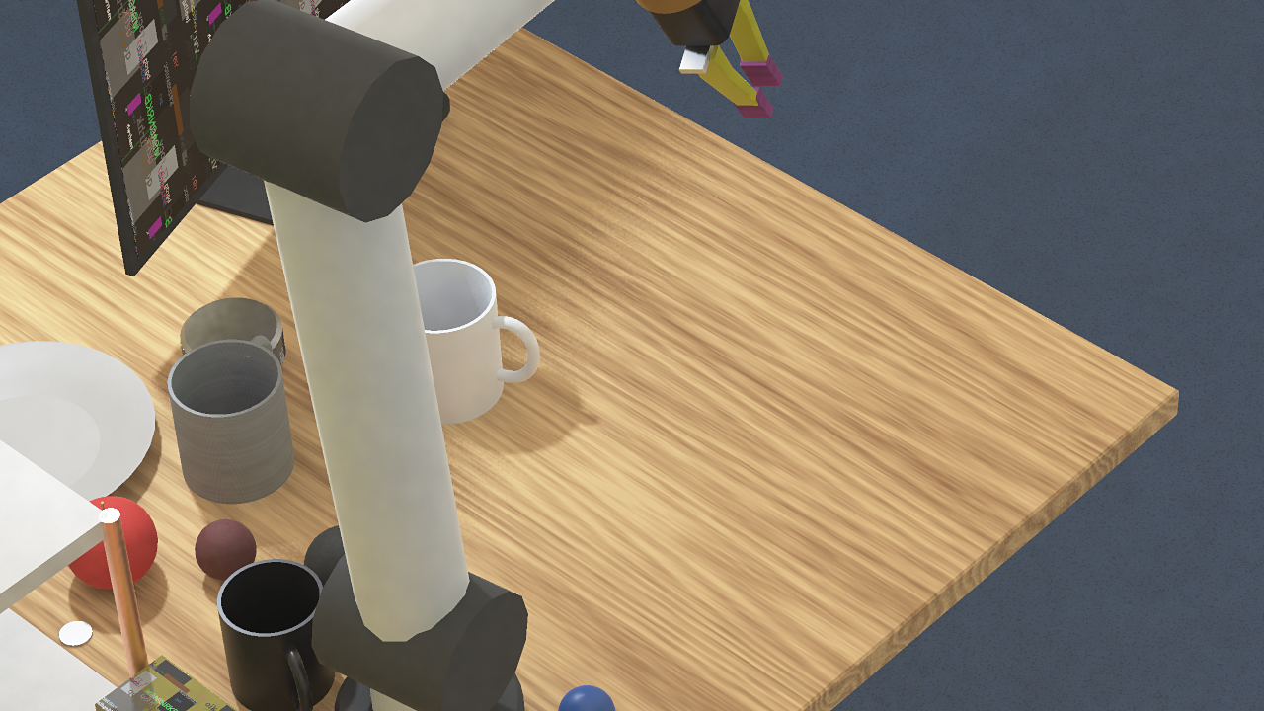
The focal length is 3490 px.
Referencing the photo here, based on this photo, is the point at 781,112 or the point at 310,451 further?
the point at 781,112

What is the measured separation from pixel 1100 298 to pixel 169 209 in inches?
64.08

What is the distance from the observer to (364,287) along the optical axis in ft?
7.25

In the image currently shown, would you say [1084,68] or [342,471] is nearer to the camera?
[342,471]

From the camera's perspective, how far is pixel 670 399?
285.2 centimetres

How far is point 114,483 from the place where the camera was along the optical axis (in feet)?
9.10

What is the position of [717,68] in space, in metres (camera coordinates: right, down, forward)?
(0.063, -0.213, 2.593)

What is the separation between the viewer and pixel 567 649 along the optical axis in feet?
8.70

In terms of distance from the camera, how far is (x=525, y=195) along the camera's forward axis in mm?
3053

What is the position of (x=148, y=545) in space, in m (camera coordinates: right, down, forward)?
(-0.373, 0.146, 2.690)

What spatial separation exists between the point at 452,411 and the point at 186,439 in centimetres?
22.2

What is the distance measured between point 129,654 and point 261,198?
61.3 cm

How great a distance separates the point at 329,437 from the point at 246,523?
17.89 inches

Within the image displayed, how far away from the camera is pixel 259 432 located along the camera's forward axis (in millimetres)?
2741

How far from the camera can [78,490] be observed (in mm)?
2787

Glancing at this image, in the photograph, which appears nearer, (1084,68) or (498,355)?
(498,355)

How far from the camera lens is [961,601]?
3834mm
